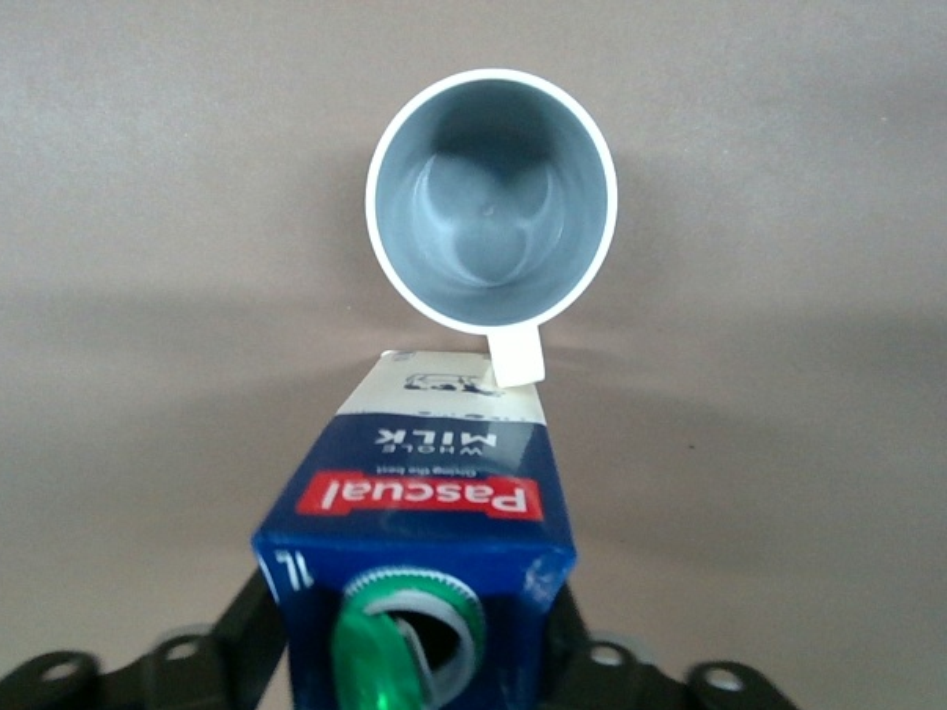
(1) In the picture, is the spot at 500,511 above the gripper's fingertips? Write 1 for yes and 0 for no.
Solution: 1.
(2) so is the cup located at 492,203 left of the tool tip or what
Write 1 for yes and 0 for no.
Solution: 0
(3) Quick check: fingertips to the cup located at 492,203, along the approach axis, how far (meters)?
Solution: 0.13 meters.
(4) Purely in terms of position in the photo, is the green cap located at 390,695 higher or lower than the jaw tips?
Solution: Lower.
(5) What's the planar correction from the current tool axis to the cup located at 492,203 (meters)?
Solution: Right by 0.03 meters / up by 0.13 meters.
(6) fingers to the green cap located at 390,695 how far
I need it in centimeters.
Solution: 5 centimeters.
